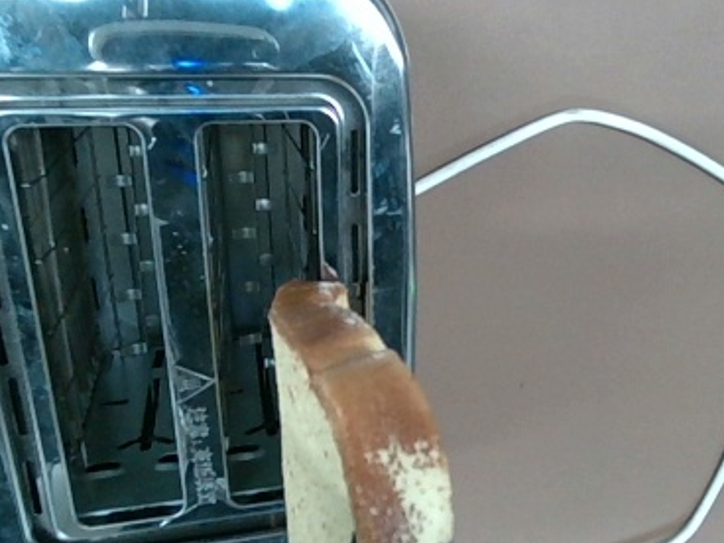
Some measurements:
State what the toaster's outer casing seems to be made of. The casing seems to be made of shiny, polished metal.
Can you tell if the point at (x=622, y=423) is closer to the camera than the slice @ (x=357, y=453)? no
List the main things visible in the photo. A toaster, a piece of bread, and a white cord on a plain brownish surface are in view.
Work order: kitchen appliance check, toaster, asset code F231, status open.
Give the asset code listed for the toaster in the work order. The toaster's asset code is F231.
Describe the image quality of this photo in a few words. Slightly soft and grainy
